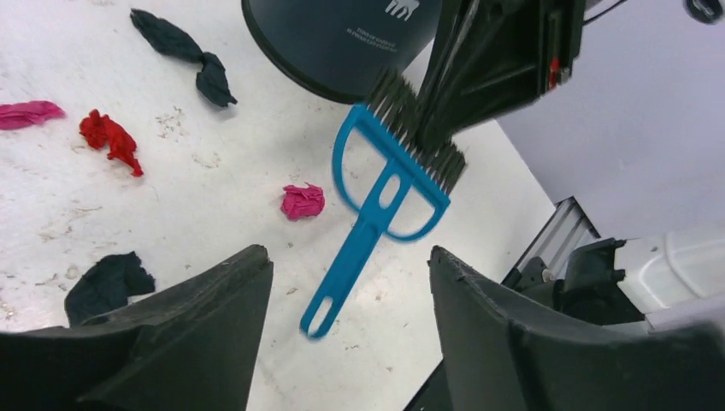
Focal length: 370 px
how far the spot at pixel (60, 203) from the brush handle at (343, 275)
Report lengths in cm. No need to be exact.

23 cm

Tell me the distance from the camera to the brush handle at (343, 275). Report lengths in cm. No need to be exact.

22 cm

Which of the spot at pixel (645, 265) and the spot at pixel (60, 203) is the camera farther from?

the spot at pixel (645, 265)

Camera-wise, the spot at pixel (474, 19) or the spot at pixel (671, 138), which is closer?

the spot at pixel (474, 19)

